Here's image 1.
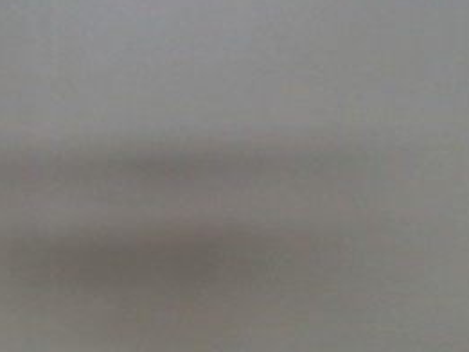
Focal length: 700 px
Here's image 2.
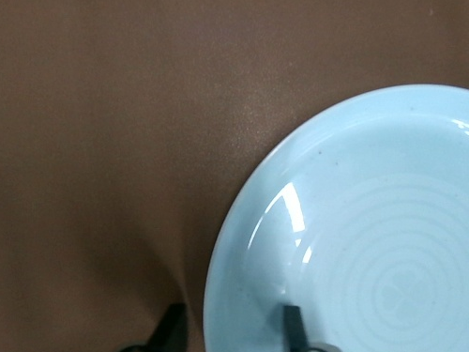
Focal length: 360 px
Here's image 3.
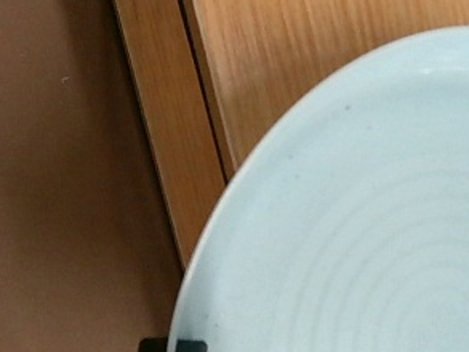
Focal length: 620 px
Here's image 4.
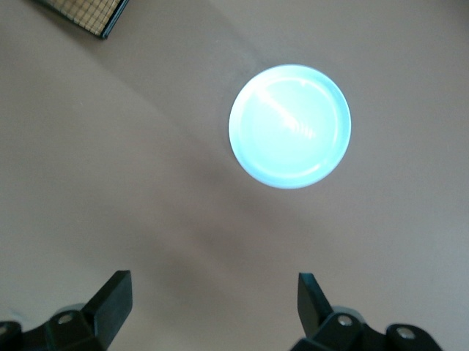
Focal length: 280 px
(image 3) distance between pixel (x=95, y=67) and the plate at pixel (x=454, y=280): 233 mm
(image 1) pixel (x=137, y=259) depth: 594 mm
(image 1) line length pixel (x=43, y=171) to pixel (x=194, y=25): 173 mm
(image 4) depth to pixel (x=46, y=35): 457 mm
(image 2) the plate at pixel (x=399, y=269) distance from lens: 161 mm
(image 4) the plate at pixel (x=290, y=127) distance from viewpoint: 452 mm
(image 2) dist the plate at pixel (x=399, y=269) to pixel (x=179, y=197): 106 mm
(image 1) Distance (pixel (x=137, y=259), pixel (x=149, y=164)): 83 mm
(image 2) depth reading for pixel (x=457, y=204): 164 mm
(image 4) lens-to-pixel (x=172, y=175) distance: 481 mm
